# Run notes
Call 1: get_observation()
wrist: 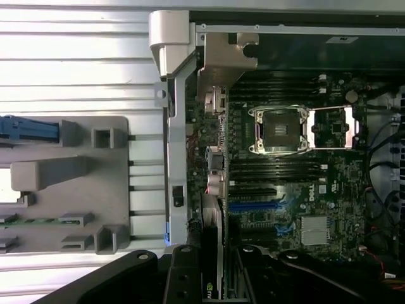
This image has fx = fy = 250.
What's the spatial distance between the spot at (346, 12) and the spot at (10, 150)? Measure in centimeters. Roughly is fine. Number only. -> 57
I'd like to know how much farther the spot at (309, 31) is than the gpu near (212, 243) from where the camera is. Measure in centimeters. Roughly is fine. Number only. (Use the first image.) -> 10
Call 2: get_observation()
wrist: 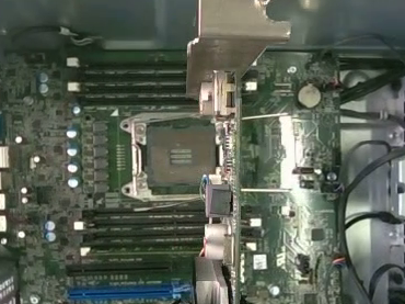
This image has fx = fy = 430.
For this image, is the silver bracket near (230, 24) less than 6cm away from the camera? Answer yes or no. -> no
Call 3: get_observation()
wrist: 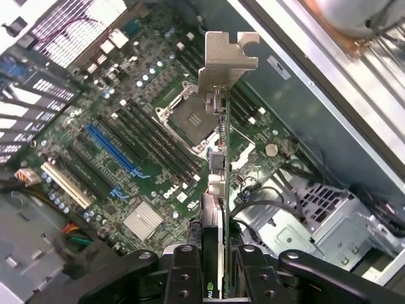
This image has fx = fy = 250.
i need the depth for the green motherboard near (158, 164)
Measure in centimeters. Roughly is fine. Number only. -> 37
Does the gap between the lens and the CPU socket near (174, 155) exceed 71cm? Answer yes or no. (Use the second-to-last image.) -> no
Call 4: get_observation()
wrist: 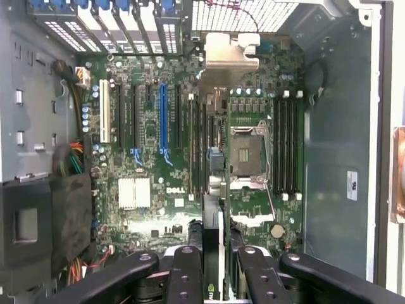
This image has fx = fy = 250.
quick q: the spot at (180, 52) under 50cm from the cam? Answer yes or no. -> yes
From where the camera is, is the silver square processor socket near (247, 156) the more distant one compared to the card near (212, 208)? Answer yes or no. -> yes
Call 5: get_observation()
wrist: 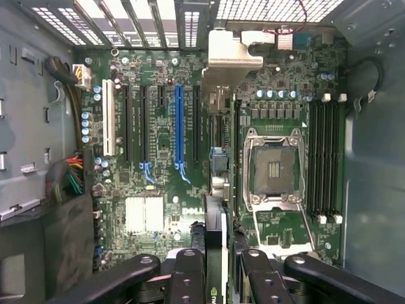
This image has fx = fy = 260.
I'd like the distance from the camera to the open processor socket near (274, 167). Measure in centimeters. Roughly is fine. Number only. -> 31
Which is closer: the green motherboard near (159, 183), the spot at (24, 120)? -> spot at (24, 120)
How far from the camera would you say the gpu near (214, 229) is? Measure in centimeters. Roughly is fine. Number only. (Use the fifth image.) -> 13
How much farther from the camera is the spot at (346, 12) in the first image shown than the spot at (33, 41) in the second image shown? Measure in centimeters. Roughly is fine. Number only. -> 6
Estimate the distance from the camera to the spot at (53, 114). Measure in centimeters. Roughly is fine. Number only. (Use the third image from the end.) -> 35
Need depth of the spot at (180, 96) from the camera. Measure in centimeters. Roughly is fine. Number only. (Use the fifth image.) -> 30
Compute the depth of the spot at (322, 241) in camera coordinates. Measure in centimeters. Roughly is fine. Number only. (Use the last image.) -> 32
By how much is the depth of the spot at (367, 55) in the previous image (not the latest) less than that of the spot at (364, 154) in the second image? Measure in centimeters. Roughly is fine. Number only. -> 17
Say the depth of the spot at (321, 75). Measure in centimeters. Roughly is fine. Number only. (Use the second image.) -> 39
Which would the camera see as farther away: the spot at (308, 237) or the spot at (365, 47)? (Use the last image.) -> spot at (308, 237)
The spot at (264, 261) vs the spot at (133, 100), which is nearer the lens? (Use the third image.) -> spot at (264, 261)
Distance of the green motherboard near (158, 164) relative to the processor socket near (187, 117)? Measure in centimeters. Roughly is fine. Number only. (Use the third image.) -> 8
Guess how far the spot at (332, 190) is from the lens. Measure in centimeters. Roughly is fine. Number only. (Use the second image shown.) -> 38
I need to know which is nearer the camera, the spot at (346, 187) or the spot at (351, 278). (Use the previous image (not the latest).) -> spot at (351, 278)
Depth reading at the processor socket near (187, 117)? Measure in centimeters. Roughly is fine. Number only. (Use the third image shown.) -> 37
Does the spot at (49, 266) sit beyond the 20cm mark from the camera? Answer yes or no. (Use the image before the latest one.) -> yes
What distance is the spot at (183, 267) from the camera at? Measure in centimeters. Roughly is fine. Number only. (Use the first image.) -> 9
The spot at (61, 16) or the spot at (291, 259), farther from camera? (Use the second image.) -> spot at (291, 259)
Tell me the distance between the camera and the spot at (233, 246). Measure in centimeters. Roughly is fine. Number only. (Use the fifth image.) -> 12
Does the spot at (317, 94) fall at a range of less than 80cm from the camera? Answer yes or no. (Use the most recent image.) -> yes
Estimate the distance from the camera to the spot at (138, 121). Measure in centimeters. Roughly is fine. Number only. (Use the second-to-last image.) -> 36
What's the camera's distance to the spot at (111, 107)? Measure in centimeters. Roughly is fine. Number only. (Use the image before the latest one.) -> 35
